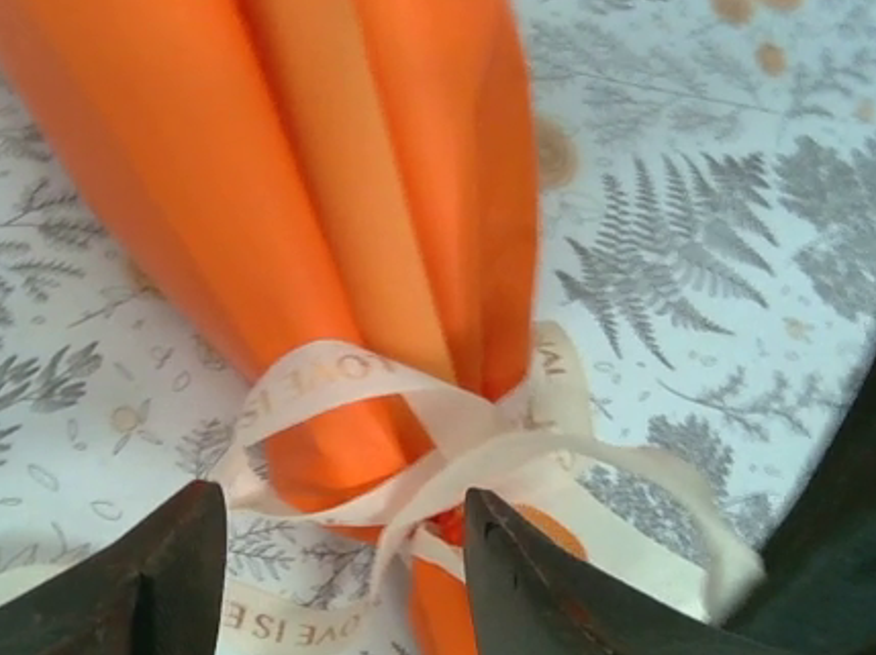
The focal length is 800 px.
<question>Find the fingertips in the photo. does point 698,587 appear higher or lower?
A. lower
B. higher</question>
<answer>A</answer>
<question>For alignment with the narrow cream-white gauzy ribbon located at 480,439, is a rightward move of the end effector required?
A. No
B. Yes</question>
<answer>B</answer>
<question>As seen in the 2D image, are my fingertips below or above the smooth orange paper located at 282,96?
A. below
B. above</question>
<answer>A</answer>
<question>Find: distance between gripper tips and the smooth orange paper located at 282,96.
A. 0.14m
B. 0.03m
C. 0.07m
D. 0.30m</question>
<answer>A</answer>
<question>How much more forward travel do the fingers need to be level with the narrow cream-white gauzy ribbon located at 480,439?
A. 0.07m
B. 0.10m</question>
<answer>A</answer>
